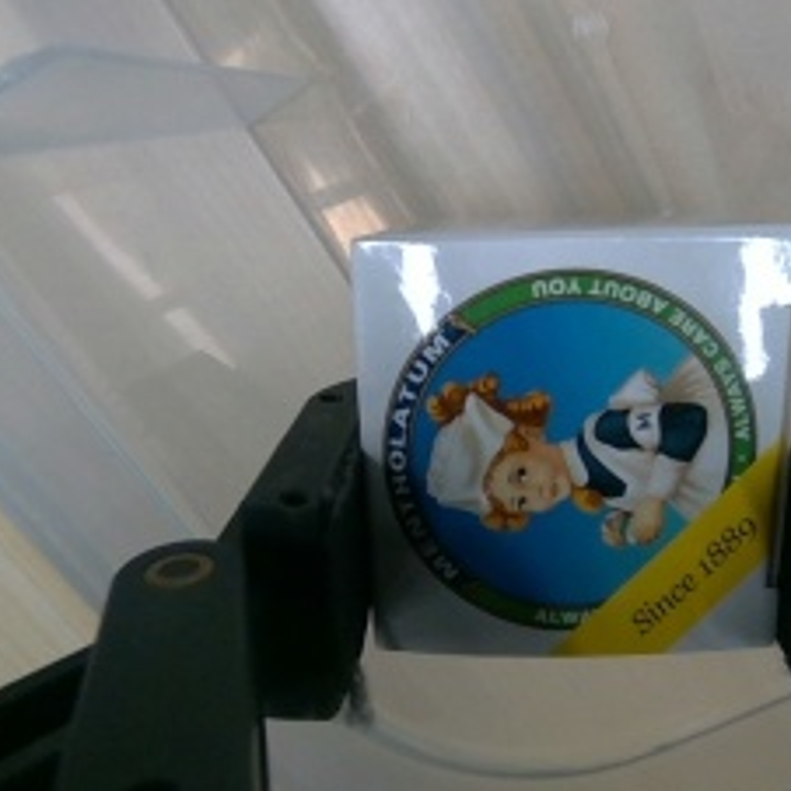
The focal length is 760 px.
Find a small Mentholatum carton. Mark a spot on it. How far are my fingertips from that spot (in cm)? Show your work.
Where the fingertips would meet: pixel (552, 435), depth: about 11.2 cm
Small Mentholatum carton: pixel (579, 355), depth: about 7.9 cm
Ahead = object depth - fingertip depth = 7.9 - 11.2 = -3.3 cm
Right of the fingertips: about 0.0 cm
Down from the fingertips: about -1.0 cm
Straight-line distance = sqrt(ahead^2 + right^2 + down^2) = sqrt((-3.3)^2 + 0.0^2 + (-1.0)^2) = 3.4 cm
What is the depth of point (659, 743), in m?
0.21
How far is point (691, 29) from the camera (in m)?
0.15
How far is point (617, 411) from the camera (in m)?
0.08
